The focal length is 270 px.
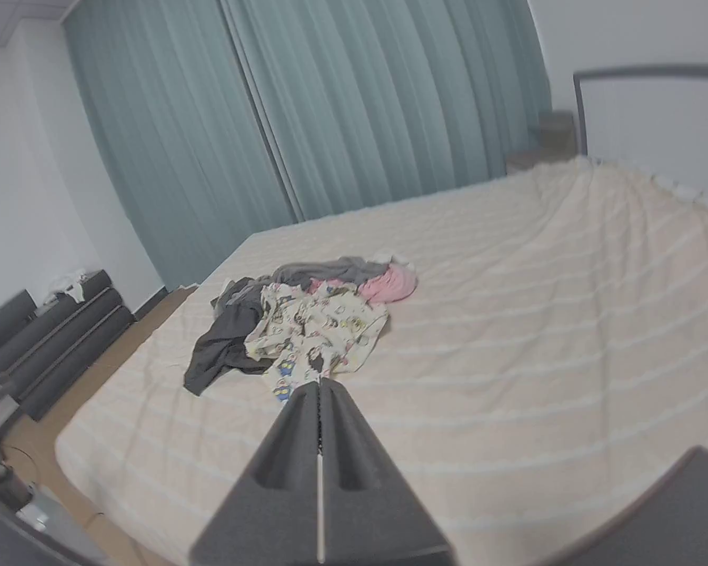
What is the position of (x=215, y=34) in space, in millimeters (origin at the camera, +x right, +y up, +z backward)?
(-806, 1497, -1091)

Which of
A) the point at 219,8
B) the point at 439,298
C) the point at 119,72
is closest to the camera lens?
the point at 439,298

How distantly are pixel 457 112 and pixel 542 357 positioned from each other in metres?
1.406

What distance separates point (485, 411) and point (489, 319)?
21.2 centimetres

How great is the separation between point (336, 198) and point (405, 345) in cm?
129.4

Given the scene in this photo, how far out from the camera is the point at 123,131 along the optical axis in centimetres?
144.5

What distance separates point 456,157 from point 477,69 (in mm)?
524

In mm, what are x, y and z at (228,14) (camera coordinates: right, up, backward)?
(-699, 1582, -1019)

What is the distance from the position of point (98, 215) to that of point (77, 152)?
577 millimetres

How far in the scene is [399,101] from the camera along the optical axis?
1.305 meters

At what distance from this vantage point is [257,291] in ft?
2.420

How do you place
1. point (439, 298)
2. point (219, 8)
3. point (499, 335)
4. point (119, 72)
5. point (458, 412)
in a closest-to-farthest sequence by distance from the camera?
point (458, 412) < point (499, 335) < point (439, 298) < point (219, 8) < point (119, 72)

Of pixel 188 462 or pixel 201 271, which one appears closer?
pixel 188 462

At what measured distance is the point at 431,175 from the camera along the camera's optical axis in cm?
151.7

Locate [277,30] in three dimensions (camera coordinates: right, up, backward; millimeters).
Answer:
(-388, 1418, -1098)

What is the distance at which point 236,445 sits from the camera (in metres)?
0.440

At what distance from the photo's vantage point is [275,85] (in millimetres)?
1287

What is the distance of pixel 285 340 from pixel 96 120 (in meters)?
2.554

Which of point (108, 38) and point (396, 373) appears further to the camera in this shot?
point (108, 38)

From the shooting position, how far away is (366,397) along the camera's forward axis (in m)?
0.472

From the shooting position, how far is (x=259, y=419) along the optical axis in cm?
48.7

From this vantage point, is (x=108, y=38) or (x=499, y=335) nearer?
(x=499, y=335)

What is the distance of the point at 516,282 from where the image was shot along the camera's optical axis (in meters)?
0.617
